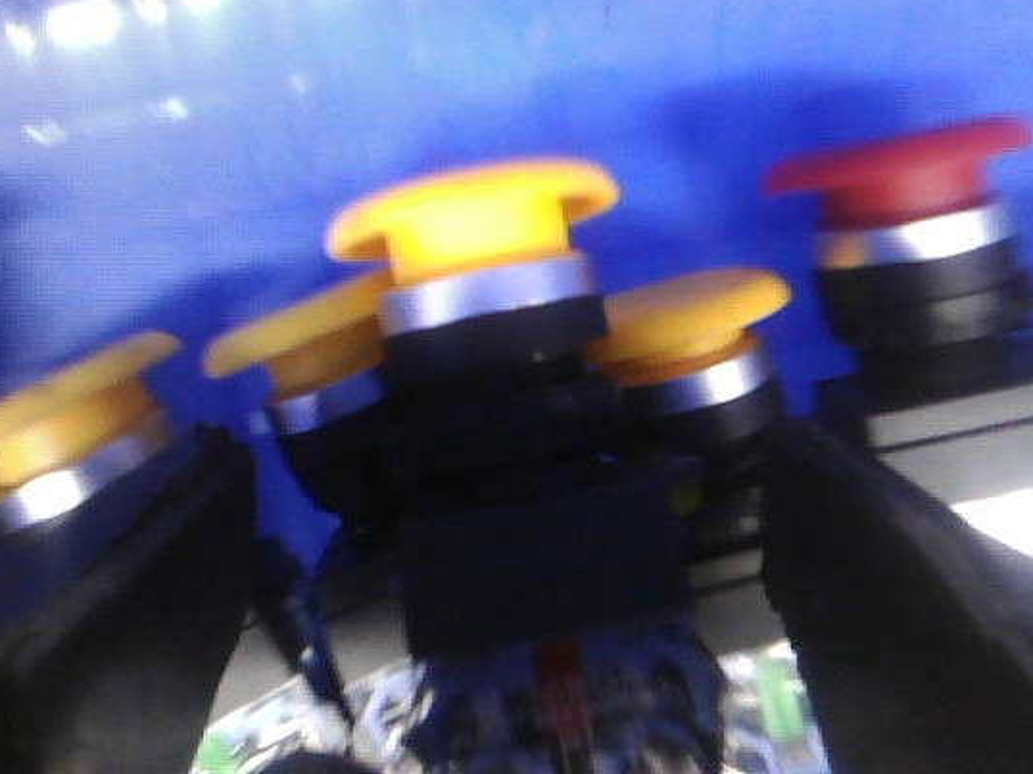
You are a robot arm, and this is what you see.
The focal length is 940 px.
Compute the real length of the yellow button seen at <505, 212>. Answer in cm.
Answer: Around 3.6 centimetres long.
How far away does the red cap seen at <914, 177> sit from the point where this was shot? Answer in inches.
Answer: Its depth is about 5.1 inches.
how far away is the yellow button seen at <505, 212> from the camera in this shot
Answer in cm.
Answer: Close to 10.8 centimetres.
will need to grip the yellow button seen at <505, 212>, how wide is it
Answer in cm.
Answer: I'd estimate 1.1 centimetres.
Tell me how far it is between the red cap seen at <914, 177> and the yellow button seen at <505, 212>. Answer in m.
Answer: About 0.060 metres apart.
